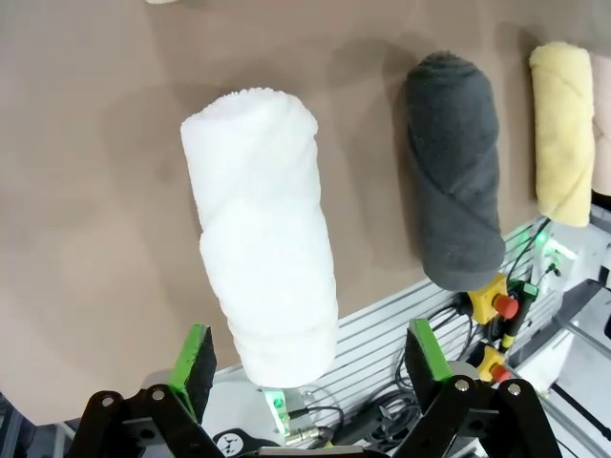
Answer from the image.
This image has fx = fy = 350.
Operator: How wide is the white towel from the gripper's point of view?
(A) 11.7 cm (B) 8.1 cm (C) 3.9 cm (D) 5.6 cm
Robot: (B)
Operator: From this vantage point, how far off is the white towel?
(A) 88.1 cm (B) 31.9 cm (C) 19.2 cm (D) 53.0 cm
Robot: (C)
